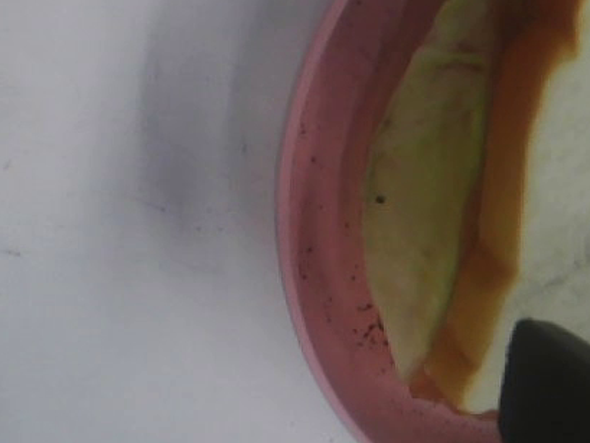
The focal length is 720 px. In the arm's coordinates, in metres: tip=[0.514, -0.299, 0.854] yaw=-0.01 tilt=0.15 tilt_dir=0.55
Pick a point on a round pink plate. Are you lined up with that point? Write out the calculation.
Round pink plate: at (318, 228)
Where the gripper would land: (186, 187)
Offset right in the picture ≈ 0.038 m
Offset up in the picture ≈ -0.010 m
Picture right, in the arm's axes = (cos(yaw), sin(yaw)) = (cos(-0.01), sin(-0.01)) = (1.000, -0.010)
Picture up, in the arm's axes = (-sin(yaw), cos(yaw)) = (0.010, 1.000)
Move = offset right × picture right + offset up × picture up = 0.038 × (1.000, -0.010) + (-0.010) × (0.010, 1.000) = (0.038, -0.010) m
Goal = tip + move = (0.514, -0.299) + (0.038, -0.010) = (0.552, -0.309) m
Distance to move = √(0.038² + (-0.010)²) = 0.039 m
Lined up (within 0.02 m)? 0.039 ≥ 0.02, so no
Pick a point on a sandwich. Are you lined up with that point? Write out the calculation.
Sandwich: at (587, 156)
Where the gripper would land: (186, 187)
Offset right in the picture ≈ 0.095 m
Offset up in the picture ≈ 0.021 m
Picture right, in the arm's axes = (cos(yaw), sin(yaw)) = (cos(-0.01), sin(-0.01)) = (1.000, -0.010)
Picture up, in the arm's axes = (-sin(yaw), cos(yaw)) = (0.010, 1.000)
Move = offset right × picture right + offset up × picture up = 0.095 × (1.000, -0.010) + 0.021 × (0.010, 1.000) = (0.095, 0.020) m
Goal = tip + move = (0.514, -0.299) + (0.095, 0.020) = (0.609, -0.279) m
Distance to move = √(0.095² + 0.020²) = 0.097 m
Lined up (within 0.02 m)? 0.097 ≥ 0.02, so no
